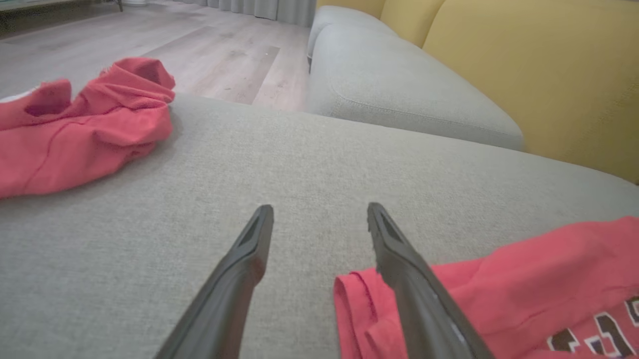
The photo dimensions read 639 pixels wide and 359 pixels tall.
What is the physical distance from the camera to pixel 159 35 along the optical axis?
177.9cm

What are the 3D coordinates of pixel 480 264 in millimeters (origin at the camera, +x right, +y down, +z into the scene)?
(119, 55, 177)

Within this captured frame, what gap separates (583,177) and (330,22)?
149.2 cm

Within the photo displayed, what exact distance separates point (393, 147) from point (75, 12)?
3.028 meters

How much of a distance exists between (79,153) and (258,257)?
0.610 feet

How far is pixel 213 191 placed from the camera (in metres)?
0.202

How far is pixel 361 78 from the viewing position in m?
0.620

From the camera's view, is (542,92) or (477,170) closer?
(477,170)

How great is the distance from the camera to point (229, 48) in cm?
181.7

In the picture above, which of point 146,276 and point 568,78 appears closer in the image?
point 146,276

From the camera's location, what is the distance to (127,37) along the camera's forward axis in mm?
1627

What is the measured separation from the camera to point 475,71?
36.76 inches

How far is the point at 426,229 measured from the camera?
0.692ft

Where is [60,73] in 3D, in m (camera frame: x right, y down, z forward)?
(-1.238, -0.560, 1.093)

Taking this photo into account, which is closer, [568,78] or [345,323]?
[345,323]

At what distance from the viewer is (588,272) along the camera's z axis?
17.7cm
